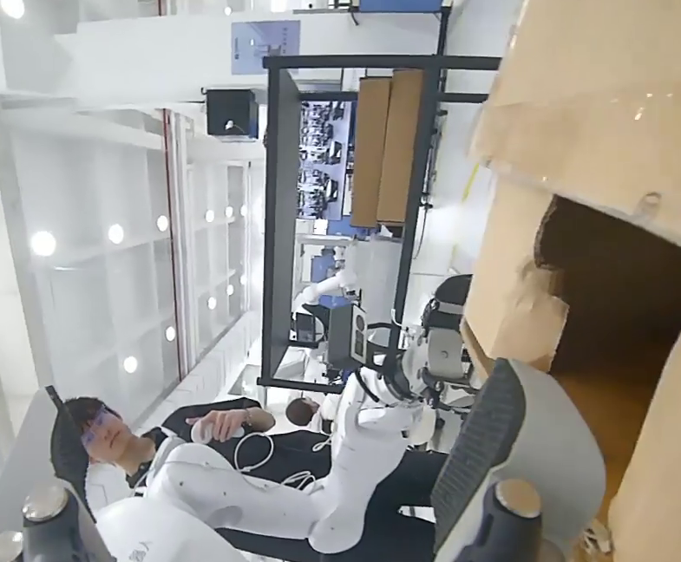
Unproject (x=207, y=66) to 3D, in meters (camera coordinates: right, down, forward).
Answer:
(-1.369, -2.161, 4.455)

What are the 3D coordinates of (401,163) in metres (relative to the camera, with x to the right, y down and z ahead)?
(0.125, -0.239, 0.961)

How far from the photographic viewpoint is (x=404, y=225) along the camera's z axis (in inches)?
38.11

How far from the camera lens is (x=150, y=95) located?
14.788 feet

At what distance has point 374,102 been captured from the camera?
966mm

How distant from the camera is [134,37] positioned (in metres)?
4.36

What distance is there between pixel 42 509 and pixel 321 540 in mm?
716

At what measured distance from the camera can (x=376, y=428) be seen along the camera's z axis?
0.59 meters

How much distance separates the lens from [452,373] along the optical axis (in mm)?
419

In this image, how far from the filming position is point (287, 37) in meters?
4.39

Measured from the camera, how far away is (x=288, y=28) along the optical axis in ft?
14.34

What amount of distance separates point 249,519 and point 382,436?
25.4cm

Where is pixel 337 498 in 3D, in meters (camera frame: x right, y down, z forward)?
(-0.004, 0.358, 0.646)

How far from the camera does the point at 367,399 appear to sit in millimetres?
571
